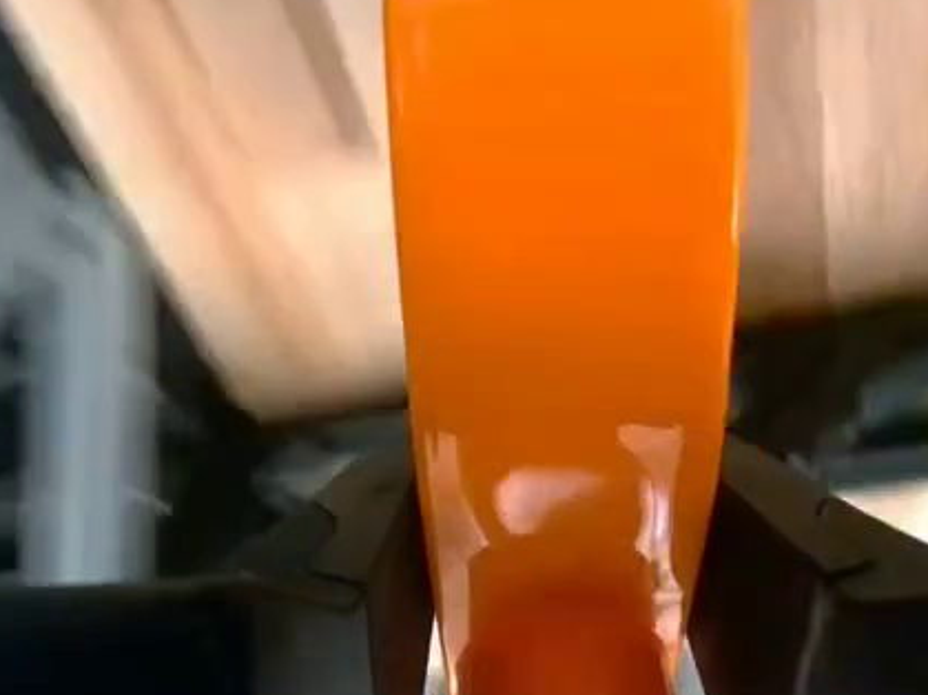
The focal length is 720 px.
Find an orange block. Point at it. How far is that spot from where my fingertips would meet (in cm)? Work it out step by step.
Where the fingertips would meet: at (556, 435), depth ≈ 10.9 cm
Orange block: at (565, 313), depth ≈ 6.7 cm
Ahead = object depth − fingertip depth = 6.7 − 10.9 = -4.2 cm
Right of the fingertips ≈ -0.3 cm
Down from the fingertips ≈ -1.8 cm
Total distance = √(ahead² + right² + down²) = √((-4.2)² + (-0.3)² + (-1.8)²) = 4.6 cm
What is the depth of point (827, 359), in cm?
24.0
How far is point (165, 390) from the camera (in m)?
0.262
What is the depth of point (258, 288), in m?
0.264
